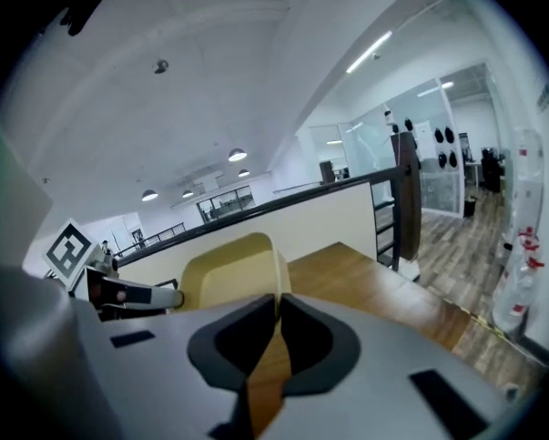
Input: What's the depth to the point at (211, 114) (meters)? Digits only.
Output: 2.776
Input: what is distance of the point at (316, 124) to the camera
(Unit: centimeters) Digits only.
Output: 294.6
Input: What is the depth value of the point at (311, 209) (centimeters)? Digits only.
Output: 61.4
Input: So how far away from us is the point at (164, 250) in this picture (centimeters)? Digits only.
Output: 52.8
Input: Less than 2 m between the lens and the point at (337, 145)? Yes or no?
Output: No.
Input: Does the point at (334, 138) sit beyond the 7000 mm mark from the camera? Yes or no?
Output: No.
